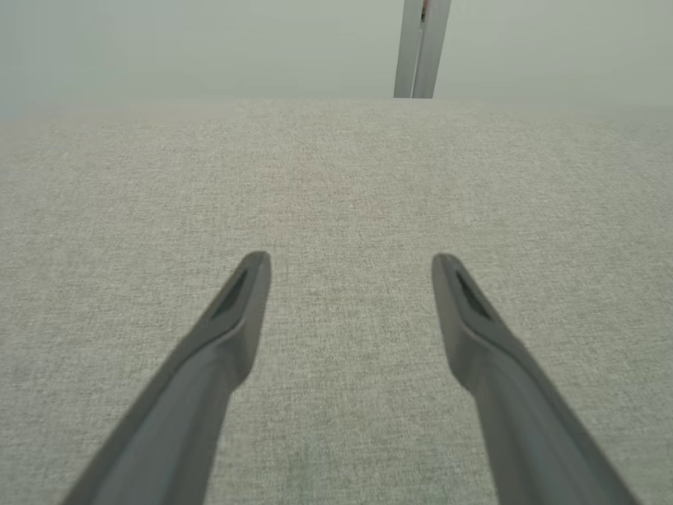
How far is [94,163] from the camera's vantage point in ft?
0.983

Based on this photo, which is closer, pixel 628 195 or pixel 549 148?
pixel 628 195

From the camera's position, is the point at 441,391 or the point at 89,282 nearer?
the point at 441,391

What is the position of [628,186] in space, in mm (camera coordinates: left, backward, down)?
(-217, -290, -49)

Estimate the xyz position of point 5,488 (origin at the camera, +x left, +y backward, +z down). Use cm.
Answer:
(12.3, -14.4, 8.8)

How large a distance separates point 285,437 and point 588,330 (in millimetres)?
155

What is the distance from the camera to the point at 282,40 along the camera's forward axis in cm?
65.7

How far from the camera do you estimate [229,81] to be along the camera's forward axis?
0.695 m

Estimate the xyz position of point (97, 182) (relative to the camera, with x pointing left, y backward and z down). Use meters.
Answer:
(0.169, -0.280, -0.050)

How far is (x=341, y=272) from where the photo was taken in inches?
8.65

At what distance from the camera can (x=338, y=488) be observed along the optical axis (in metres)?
0.150

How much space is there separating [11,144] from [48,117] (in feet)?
0.191

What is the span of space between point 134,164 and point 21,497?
22.5cm

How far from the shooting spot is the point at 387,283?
21.5 cm

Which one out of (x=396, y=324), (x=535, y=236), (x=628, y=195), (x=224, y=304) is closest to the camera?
(x=224, y=304)

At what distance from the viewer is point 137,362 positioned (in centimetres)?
18.0

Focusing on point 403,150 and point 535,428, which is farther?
point 403,150

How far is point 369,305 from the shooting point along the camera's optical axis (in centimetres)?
20.4

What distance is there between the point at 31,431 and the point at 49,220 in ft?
0.464

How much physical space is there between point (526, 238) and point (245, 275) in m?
0.203

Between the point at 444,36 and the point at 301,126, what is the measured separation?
466mm

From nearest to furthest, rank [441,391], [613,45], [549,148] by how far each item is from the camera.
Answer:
[441,391] → [549,148] → [613,45]

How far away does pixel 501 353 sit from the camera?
7.4 centimetres
